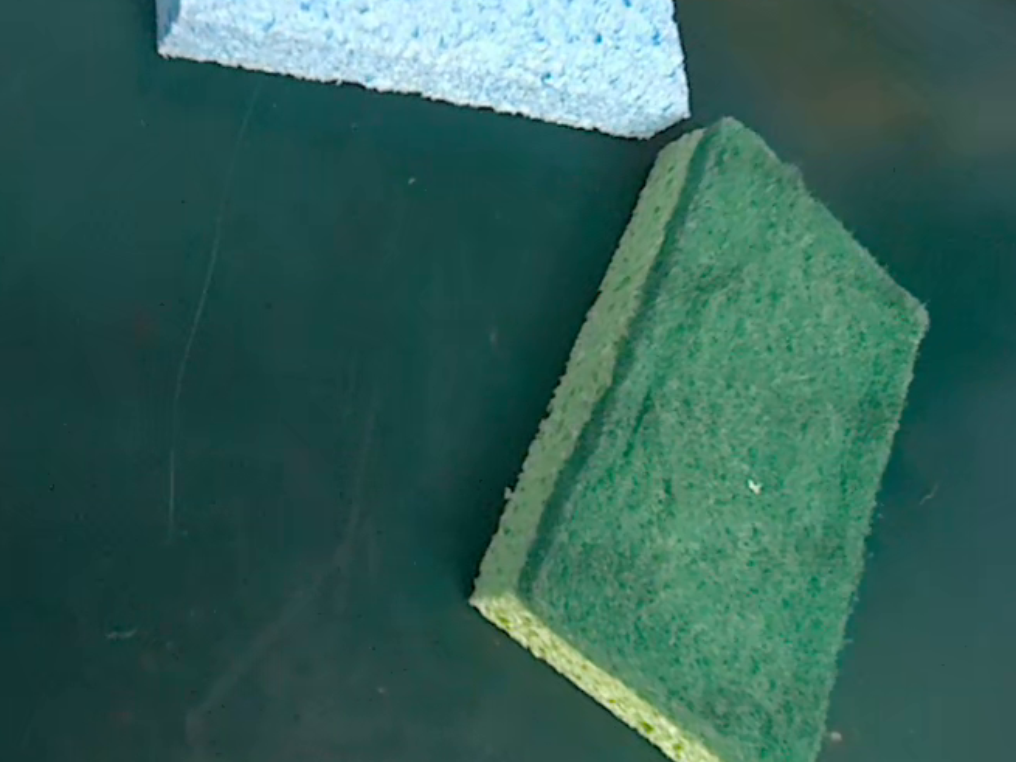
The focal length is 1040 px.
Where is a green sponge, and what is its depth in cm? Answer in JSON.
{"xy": [678, 551], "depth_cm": 18.9}
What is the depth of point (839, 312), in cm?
22.3
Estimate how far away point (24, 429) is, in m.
0.16
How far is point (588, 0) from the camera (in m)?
0.22
